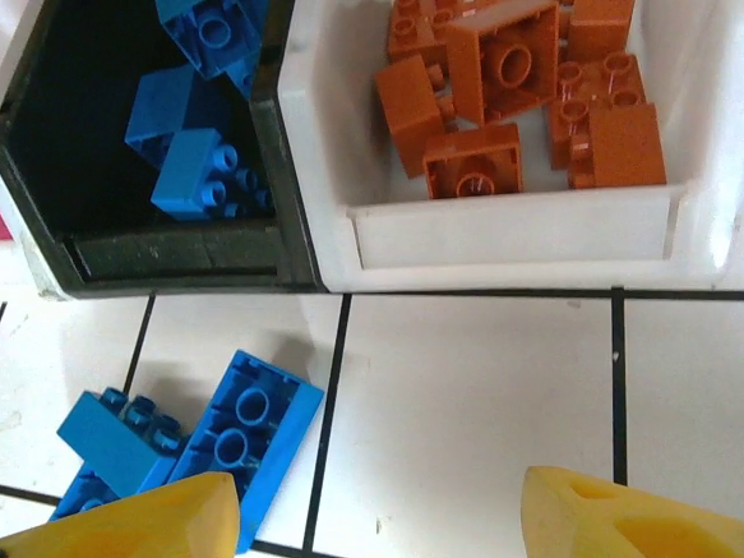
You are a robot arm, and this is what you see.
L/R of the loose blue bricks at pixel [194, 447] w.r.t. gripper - left
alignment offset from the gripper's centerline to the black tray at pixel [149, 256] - 8.6 cm left, 0.5 cm up
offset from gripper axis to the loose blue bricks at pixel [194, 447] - 6.4 cm left, 5.3 cm down
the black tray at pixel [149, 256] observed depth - 19.4 cm
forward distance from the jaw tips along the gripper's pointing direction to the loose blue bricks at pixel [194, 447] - 7.2 cm
